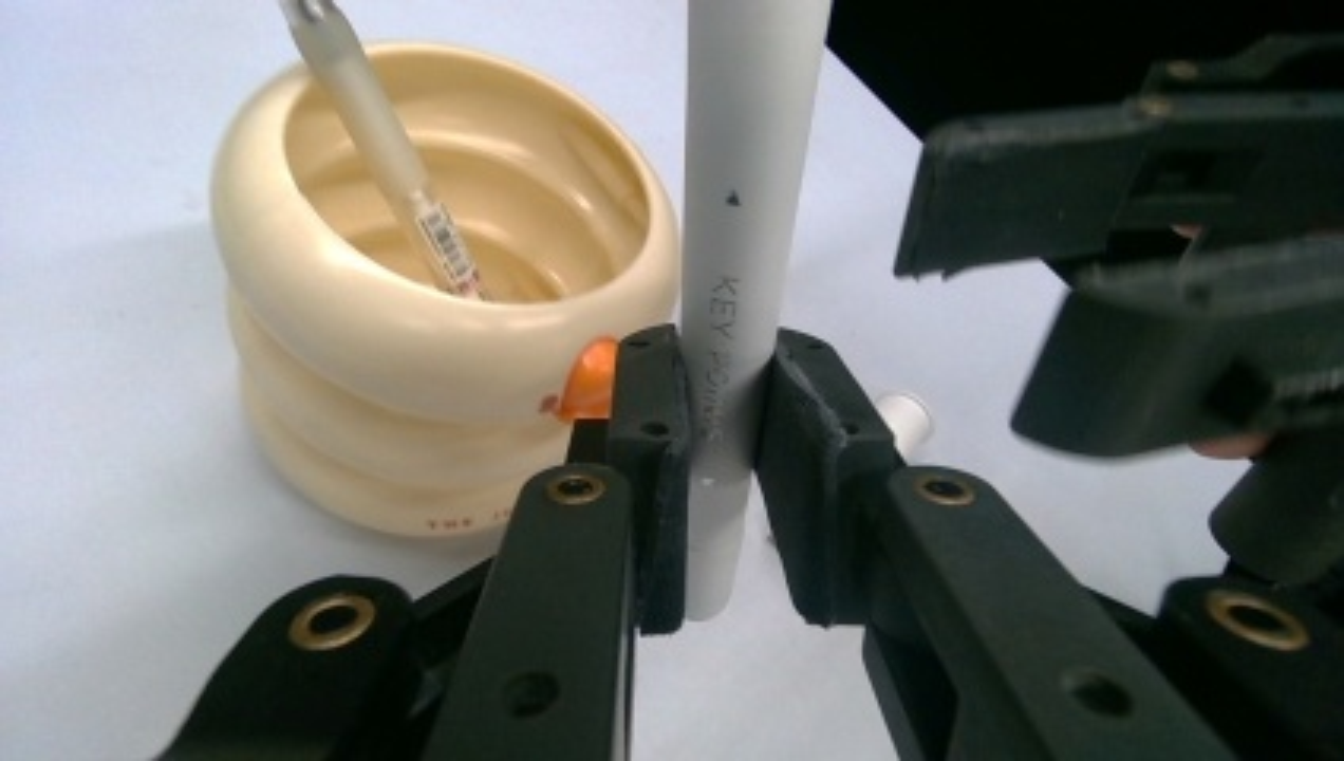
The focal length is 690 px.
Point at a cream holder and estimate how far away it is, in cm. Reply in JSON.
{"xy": [404, 375], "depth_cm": 12.9}
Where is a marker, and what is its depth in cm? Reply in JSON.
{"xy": [328, 58], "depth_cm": 13.8}
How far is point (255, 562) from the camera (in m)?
0.179
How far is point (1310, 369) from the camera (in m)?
0.081
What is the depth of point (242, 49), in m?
0.273
